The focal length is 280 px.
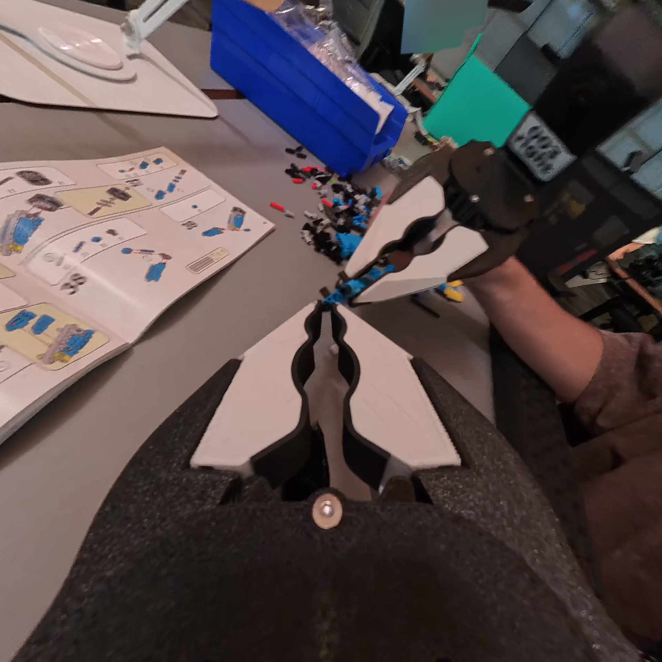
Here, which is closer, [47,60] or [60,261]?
[60,261]

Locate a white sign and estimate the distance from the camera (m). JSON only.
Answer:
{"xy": [537, 147], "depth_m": 0.179}

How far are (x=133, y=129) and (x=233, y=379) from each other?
31.6 cm

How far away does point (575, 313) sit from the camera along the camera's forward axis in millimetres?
2939

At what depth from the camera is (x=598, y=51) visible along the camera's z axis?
0.407 feet

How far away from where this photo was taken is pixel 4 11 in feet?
0.826

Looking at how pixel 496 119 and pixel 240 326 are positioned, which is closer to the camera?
pixel 240 326

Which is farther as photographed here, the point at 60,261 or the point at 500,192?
the point at 500,192

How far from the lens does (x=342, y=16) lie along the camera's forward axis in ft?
15.694

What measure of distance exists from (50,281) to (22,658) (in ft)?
0.584

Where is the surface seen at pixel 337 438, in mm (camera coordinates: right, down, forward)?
(5, 76, 196)

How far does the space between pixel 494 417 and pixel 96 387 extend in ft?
1.133

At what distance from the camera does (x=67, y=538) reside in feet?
0.368

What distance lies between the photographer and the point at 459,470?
63mm

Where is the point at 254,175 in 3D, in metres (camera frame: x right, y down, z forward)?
(-0.090, -0.183, 0.327)

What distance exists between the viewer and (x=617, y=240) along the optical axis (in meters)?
1.042

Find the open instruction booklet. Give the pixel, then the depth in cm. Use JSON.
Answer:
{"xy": [118, 250], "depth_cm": 17.6}

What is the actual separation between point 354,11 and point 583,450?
23.967ft

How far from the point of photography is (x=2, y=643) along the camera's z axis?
3.67 inches
